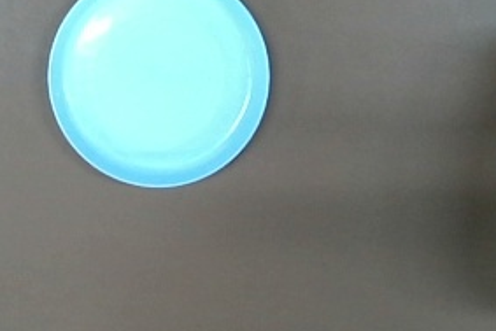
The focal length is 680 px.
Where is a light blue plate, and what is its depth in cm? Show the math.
Pixel: (158, 76)
Endpoints: (48, 77), (270, 77)
Span in pixels = 270 - 48 = 222 px
True span ~ 18.9 cm
Depth = focal length * true span / span in pixels = 680 * 18.9 / 222 = 57.9 cm
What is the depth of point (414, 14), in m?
0.582
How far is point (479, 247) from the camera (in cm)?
60.3
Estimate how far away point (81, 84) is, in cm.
58.6
